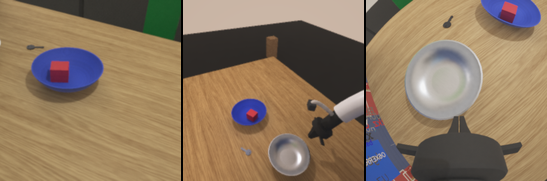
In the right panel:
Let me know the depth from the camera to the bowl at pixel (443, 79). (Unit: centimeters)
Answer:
Roughly 24.1 cm.
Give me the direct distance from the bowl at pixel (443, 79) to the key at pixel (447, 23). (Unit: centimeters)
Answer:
About 16.7 cm.
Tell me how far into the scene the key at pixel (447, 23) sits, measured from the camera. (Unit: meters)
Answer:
The camera is 0.258 m from the key at pixel (447, 23).
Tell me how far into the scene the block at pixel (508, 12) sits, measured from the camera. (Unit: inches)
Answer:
It's about 7.5 in away.
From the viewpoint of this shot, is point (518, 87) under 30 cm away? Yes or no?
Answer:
Yes
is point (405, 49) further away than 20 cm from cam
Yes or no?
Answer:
Yes
